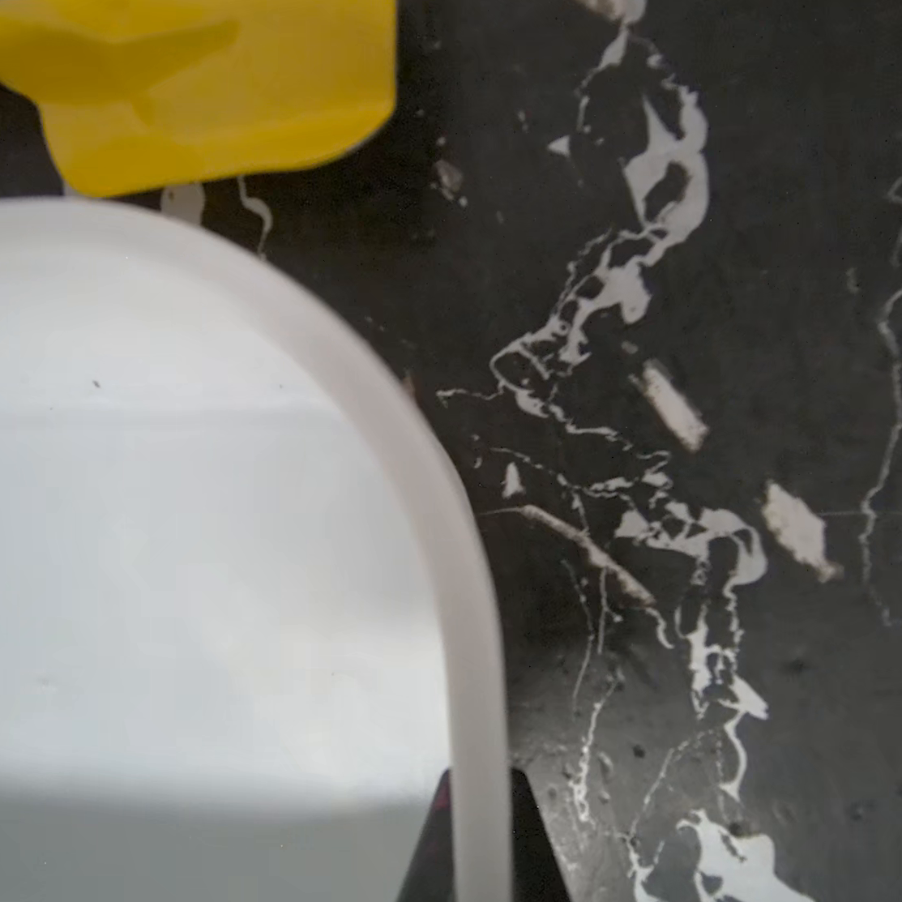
Going 0.11 meters along the direction the fingers point: short of the yellow shovel @ (208,94) still? Return a boolean.
False
Up-down offset from the TCP line to the yellow shovel @ (208,94), per the wrist camera?
0.104 meters up
Determine the left-right offset of the yellow shovel @ (208,94) from the fingertips.
0.056 meters to the left
